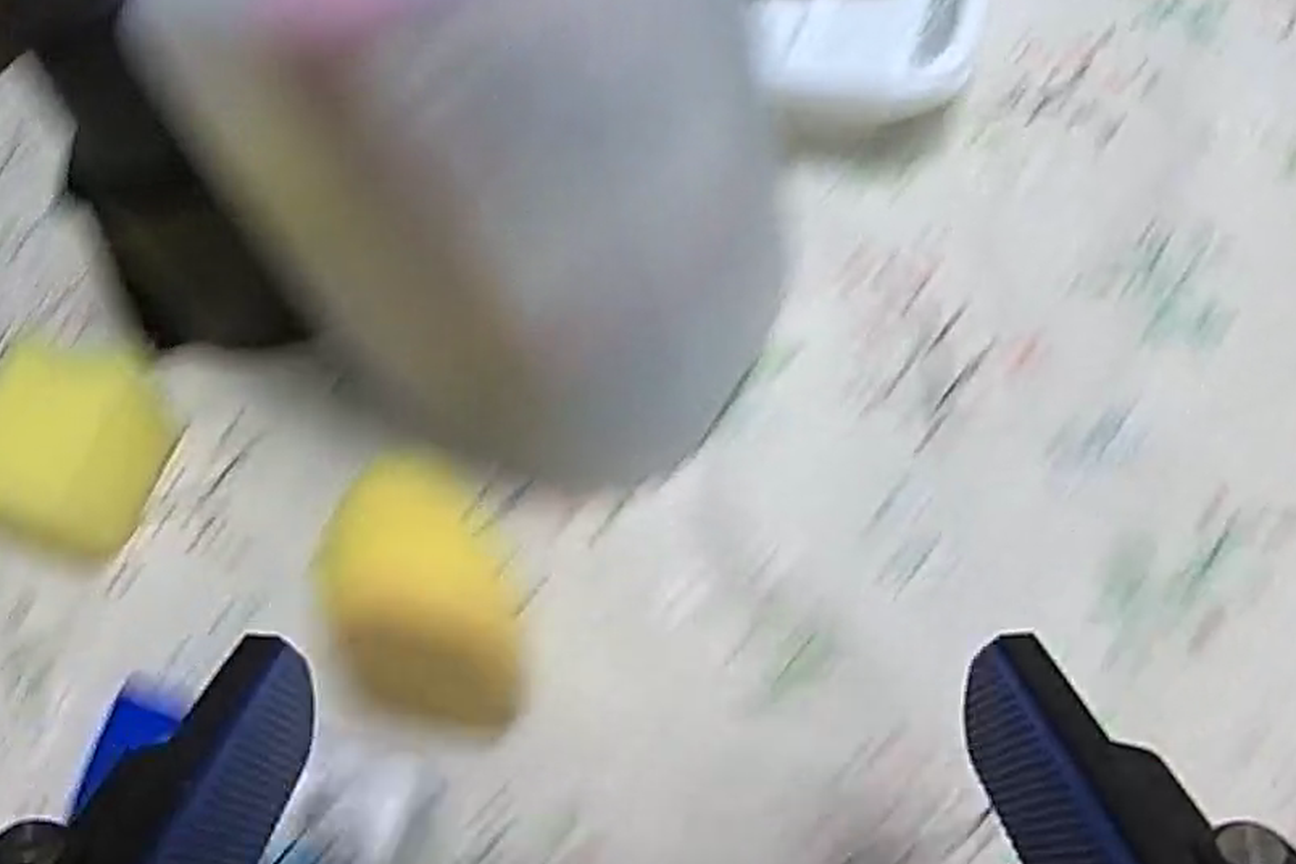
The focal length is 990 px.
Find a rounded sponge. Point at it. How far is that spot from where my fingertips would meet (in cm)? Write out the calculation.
Where the fingertips would meet: at (642, 658), depth ≈ 12.9 cm
Rounded sponge: at (419, 597), depth ≈ 16.9 cm
Forward = object depth − fingertip depth = 16.9 − 12.9 = 4.0 cm
Right of the fingertips ≈ -3.9 cm
Down from the fingertips ≈ 0.1 cm
Total distance = √(forward² + right² + down²) = √(4.0² + (-3.9)² + 0.1²) = 5.6 cm
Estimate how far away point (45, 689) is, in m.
0.213
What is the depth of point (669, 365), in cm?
19.7
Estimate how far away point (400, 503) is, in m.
0.183
